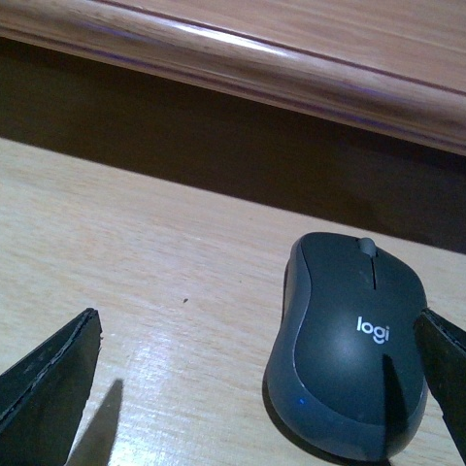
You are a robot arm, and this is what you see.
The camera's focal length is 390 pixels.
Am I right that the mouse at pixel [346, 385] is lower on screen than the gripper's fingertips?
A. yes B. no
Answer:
A. yes
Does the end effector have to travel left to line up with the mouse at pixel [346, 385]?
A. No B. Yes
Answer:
A. No
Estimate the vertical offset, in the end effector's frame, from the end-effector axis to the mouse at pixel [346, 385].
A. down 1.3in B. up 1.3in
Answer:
A. down 1.3in
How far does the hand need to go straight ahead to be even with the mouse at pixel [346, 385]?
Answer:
0.3in
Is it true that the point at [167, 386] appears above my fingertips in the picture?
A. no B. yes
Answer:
A. no
